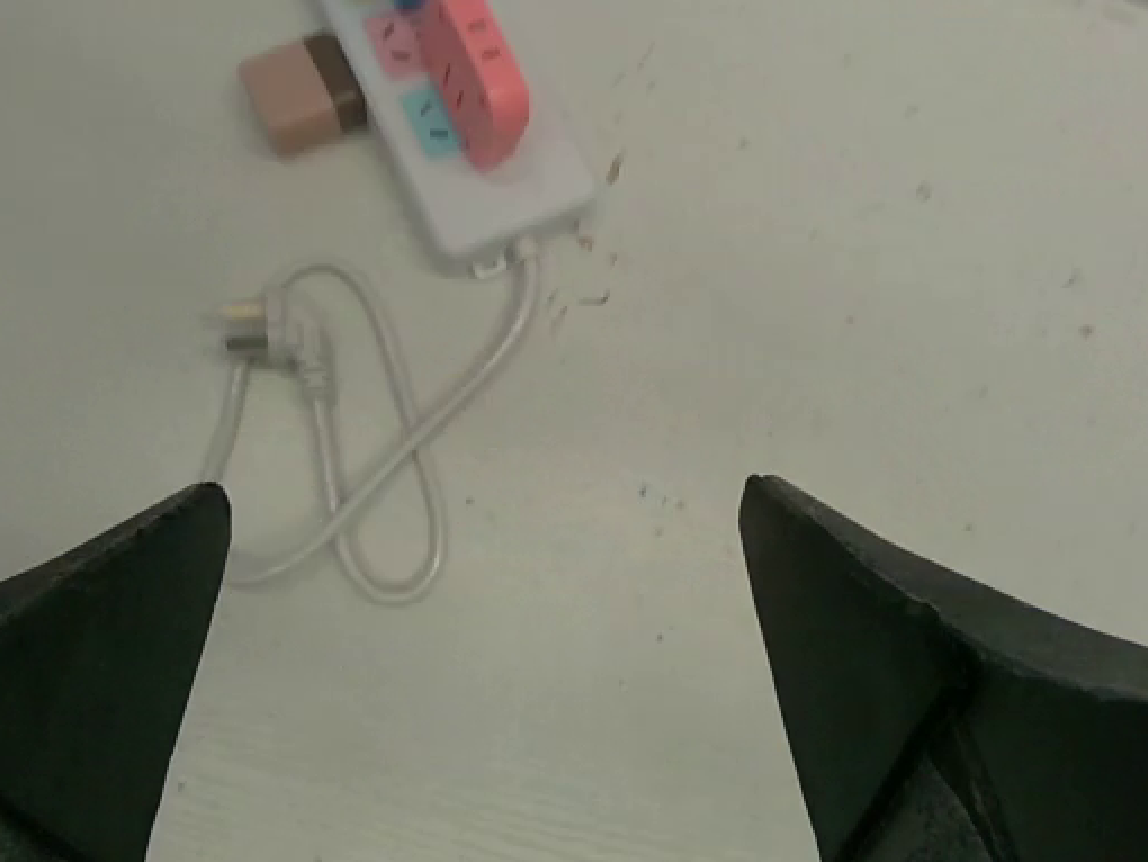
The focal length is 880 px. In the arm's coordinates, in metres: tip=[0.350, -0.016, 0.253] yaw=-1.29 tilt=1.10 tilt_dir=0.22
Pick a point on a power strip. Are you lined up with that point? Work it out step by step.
Power strip: pixel (471, 212)
Spot straight below the gripper: (441, 543)
Error right in the picture ≈ 0.009 m
Error up in the picture ≈ 0.139 m
Picture right, in the arm's axes = (cos(yaw), sin(yaw)) = (cos(-1.29), sin(-1.29)) = (0.277, -0.961)
Picture up, in the arm's axes = (-sin(yaw), cos(yaw)) = (0.961, 0.277)
Move = error right * picture right + error up * picture up = 0.009 * (0.277, -0.961) + 0.139 * (0.961, 0.277) = (0.136, 0.030) m
Goal = tip + move = (0.350, -0.016) + (0.136, 0.030) = (0.486, 0.014) m
Length of the move = sqrt(0.136^2 + 0.030^2) = 0.139 m
Lined up (within 0.02 m)? 0.139 >= 0.02, so no
